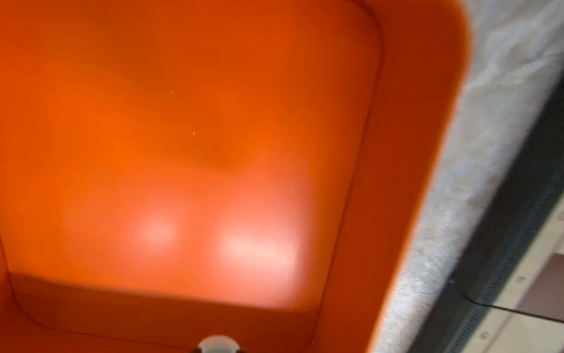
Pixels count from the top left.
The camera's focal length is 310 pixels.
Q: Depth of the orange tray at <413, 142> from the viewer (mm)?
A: Approximately 106 mm
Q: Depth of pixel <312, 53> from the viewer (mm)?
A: Approximately 134 mm
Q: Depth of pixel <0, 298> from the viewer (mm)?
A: Approximately 148 mm
